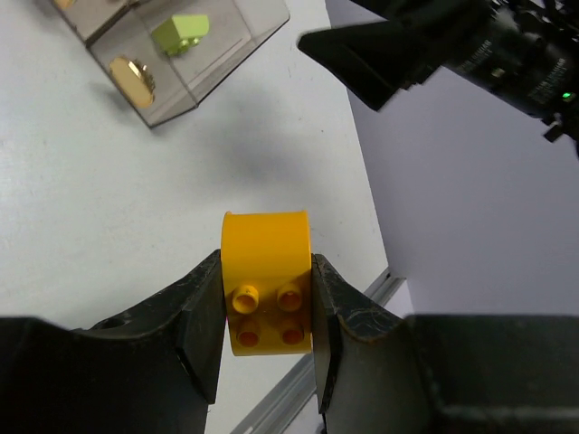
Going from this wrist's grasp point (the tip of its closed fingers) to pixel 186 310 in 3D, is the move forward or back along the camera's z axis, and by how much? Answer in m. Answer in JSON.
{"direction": "back", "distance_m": 0.065}

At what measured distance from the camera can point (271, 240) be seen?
0.425 feet

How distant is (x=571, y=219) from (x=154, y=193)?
645 mm

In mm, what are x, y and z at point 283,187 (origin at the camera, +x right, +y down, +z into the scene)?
(1, -42, 462)

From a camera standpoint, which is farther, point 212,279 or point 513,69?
point 513,69

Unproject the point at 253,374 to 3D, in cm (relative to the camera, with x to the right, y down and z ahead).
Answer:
(-3.1, 16.4, 37.6)

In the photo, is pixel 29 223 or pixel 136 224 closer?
pixel 29 223

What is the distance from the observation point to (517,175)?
23.75 inches

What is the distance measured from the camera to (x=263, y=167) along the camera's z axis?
1.432 ft

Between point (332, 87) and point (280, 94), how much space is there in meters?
0.17

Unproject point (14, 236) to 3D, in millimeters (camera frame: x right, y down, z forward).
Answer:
(-172, 10, 225)

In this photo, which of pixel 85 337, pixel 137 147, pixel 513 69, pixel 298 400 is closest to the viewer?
pixel 85 337

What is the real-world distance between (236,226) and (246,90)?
33.8cm

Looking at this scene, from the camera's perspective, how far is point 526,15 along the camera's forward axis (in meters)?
0.24

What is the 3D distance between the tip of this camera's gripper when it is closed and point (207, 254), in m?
0.21

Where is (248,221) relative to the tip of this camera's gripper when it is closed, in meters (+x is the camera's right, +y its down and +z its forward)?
(-0.008, -0.016, -0.013)

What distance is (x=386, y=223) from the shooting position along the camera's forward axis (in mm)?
747

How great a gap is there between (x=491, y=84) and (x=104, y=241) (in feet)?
1.05

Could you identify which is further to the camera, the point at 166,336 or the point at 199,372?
the point at 199,372

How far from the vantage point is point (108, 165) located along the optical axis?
280mm

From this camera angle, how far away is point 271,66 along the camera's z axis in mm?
479

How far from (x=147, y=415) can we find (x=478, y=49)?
29.3cm

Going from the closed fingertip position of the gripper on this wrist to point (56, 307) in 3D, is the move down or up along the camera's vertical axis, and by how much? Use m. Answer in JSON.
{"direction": "down", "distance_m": 0.043}

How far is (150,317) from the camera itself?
7.9cm

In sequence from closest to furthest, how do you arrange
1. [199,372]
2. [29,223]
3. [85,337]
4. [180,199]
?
[85,337] < [199,372] < [29,223] < [180,199]

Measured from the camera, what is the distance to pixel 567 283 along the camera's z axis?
602 millimetres

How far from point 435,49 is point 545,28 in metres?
0.09
